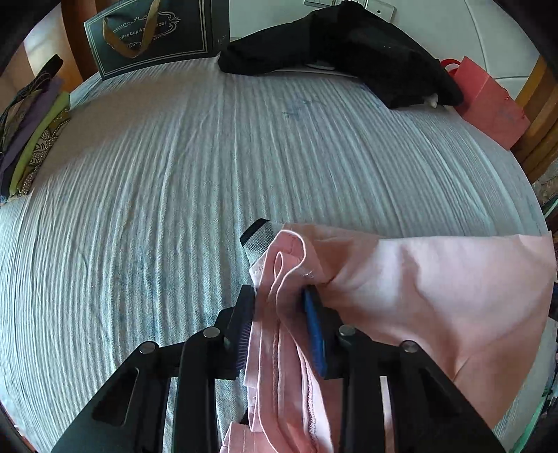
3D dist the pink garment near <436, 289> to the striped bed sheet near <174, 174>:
22.3 cm
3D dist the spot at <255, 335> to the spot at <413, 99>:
35.7 cm
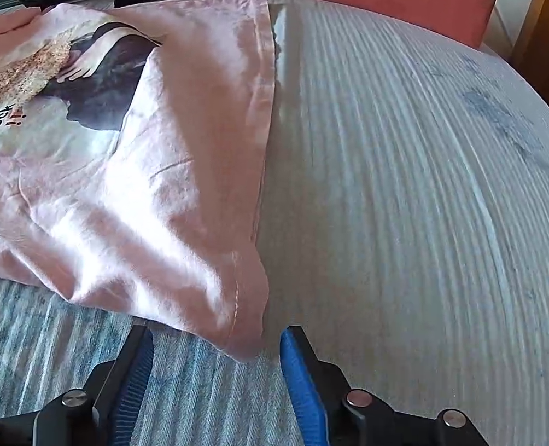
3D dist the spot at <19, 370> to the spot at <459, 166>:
30.6 cm
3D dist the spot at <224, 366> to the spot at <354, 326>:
6.2 cm
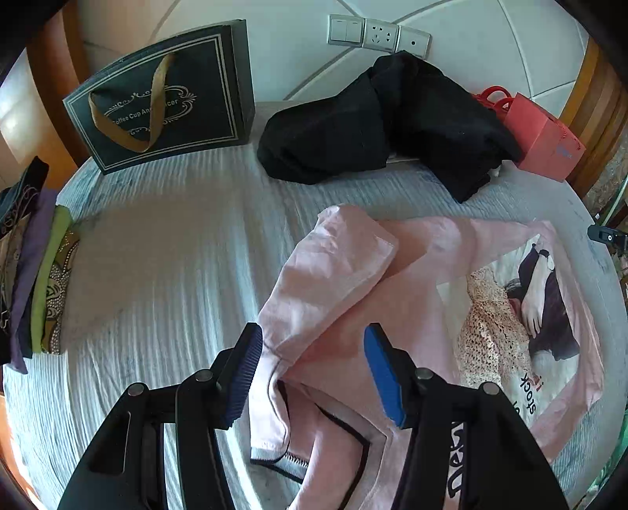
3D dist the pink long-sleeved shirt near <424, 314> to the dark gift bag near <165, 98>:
36.2 cm
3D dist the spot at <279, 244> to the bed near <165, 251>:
12.4 cm
